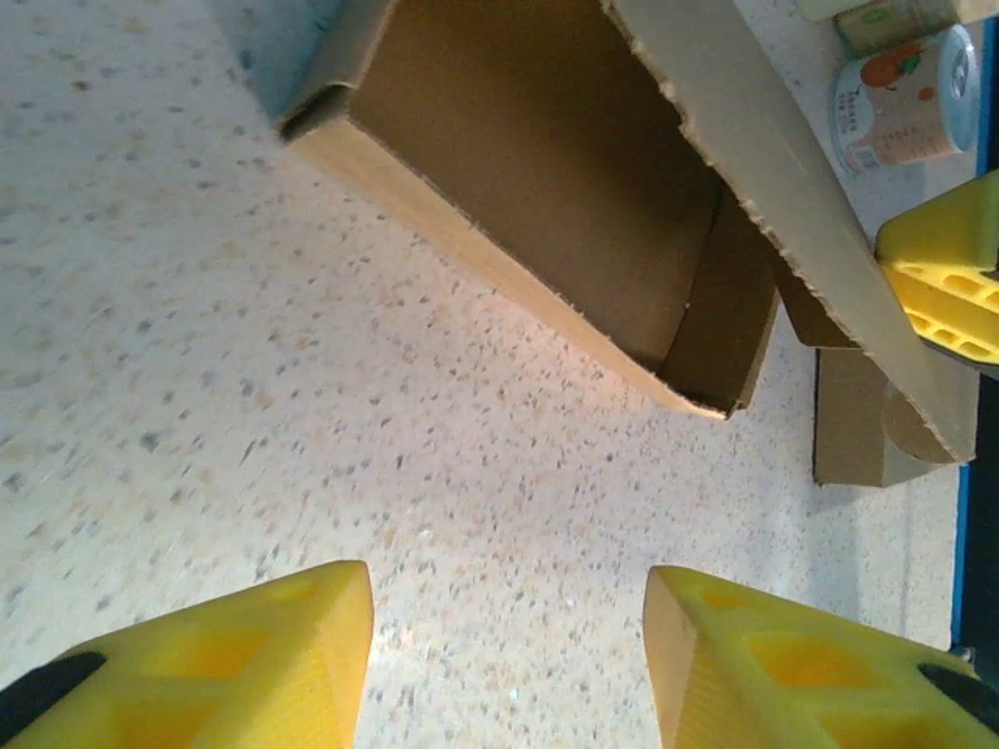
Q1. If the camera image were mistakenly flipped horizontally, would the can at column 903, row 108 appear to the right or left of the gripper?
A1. left

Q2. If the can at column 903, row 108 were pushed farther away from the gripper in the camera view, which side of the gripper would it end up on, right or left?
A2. right

